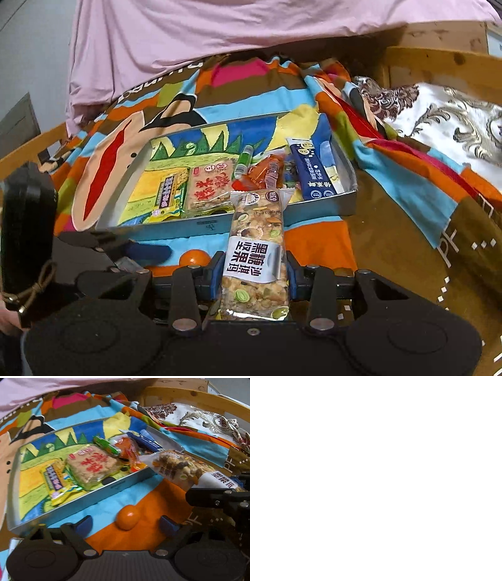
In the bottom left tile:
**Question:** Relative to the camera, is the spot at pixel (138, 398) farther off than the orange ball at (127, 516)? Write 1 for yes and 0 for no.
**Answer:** 1

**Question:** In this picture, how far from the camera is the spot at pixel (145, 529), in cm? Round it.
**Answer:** 15

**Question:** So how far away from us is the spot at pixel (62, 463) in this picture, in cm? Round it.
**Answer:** 22

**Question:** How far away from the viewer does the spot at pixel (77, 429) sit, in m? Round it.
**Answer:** 0.32

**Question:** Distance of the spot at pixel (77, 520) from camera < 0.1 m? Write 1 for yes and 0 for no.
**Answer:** 0

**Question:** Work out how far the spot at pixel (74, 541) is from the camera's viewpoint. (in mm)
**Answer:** 68

